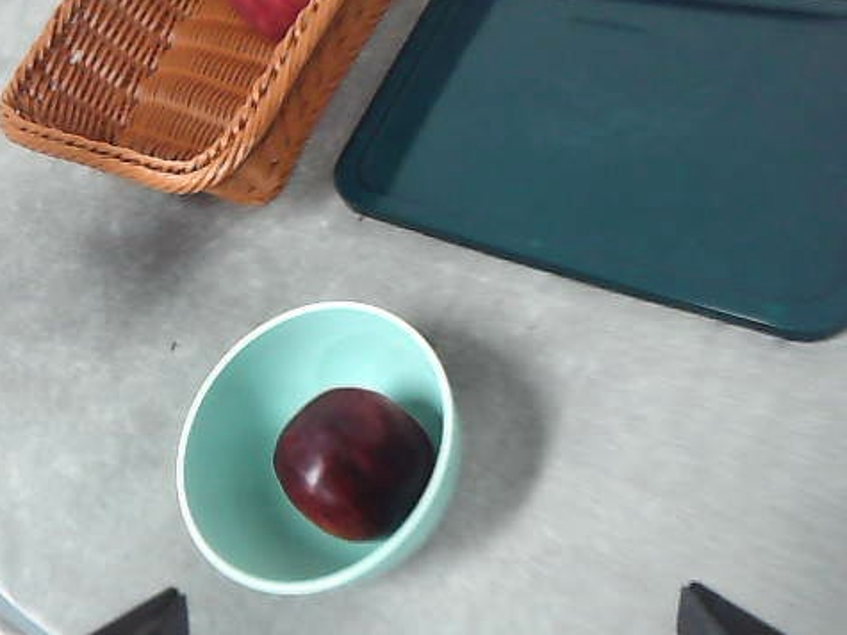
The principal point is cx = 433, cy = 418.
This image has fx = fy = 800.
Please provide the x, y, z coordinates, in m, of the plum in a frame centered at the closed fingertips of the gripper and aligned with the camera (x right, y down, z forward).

(-0.030, -0.013, 0.181)

